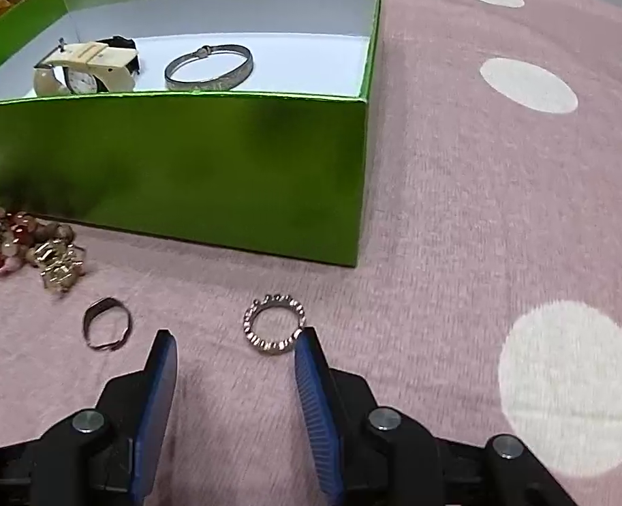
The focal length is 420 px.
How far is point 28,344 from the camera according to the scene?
0.463 ft

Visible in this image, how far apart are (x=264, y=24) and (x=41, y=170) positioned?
0.207m

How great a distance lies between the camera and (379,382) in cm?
13.3

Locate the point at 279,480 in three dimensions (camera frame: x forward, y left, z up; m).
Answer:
(0.114, 0.007, -0.069)

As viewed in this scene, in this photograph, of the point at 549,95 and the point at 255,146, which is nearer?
the point at 255,146

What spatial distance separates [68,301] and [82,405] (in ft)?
0.161

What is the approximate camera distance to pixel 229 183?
0.136 m

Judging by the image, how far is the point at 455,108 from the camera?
0.223 metres

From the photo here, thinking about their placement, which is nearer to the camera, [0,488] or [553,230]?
[0,488]

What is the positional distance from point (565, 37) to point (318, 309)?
1.151ft

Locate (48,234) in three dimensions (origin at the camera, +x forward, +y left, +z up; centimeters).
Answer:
(17.1, 12.4, 0.8)

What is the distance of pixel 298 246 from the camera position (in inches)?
6.17

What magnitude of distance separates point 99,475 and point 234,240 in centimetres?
11.1

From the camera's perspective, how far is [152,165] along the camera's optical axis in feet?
0.444

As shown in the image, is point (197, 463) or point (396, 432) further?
point (197, 463)

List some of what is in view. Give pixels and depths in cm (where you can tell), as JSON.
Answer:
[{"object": "pink dotted counter", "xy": [483, 215], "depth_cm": 17.5}, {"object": "silver bangle", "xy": [208, 66]}, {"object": "dark ring", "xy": [107, 326]}, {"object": "beaded ring", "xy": [275, 324]}]

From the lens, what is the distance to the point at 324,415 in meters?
0.085

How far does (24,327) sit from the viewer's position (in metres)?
0.145
